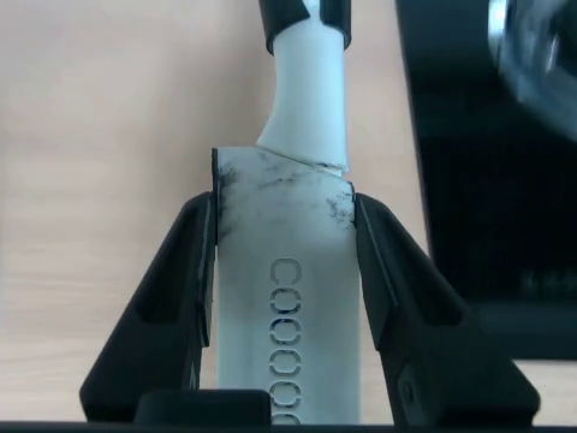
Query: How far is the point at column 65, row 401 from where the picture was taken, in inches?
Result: about 10.7 inches
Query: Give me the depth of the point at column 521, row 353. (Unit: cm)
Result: about 28.6 centimeters
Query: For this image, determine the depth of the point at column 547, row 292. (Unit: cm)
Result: about 29.5 centimeters
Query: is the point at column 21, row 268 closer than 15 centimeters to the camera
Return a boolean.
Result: false
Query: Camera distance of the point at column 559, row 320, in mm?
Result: about 292 millimeters
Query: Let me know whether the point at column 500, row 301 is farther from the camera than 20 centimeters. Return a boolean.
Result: true
